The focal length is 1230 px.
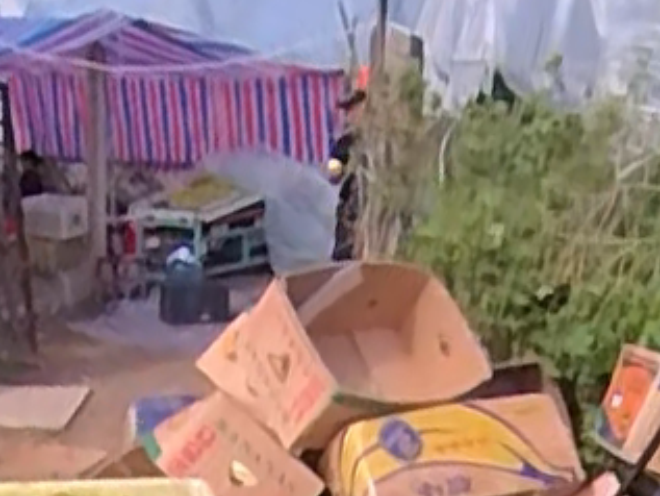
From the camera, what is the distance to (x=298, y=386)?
9.620 feet

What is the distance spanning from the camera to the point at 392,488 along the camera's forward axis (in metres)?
2.885

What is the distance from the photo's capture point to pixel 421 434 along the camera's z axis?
2.920m

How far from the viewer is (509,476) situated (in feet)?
9.475

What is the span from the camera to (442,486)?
284.1 cm

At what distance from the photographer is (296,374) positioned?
2950 mm

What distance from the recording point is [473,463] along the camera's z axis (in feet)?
9.432

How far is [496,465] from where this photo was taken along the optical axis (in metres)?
2.914
